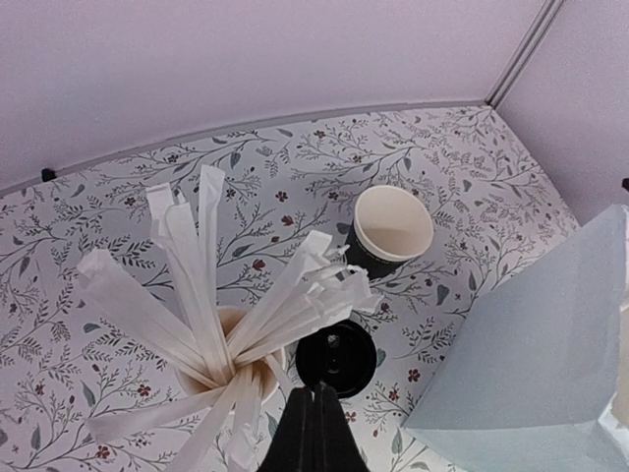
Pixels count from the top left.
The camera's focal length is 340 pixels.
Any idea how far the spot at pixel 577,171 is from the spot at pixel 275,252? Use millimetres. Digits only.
697
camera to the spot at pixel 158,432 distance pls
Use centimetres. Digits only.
28.5
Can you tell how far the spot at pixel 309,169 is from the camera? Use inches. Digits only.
19.5
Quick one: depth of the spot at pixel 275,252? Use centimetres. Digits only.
41.8
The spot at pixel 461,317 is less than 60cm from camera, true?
Yes.
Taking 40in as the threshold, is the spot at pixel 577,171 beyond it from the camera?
No.
